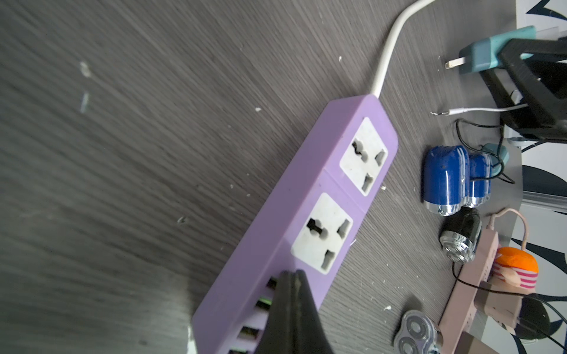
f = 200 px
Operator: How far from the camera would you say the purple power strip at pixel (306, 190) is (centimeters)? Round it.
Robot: 9 cm
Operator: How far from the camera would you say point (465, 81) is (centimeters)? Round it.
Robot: 26 cm
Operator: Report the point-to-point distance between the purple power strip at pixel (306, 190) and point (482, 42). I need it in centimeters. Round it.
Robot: 25 cm
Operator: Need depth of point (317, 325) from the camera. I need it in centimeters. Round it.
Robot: 6 cm
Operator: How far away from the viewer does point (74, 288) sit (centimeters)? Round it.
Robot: 8 cm
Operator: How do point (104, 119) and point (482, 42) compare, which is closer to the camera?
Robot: point (104, 119)
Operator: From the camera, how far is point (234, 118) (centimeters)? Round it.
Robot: 10 cm
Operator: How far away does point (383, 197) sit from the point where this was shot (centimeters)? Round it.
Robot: 19 cm
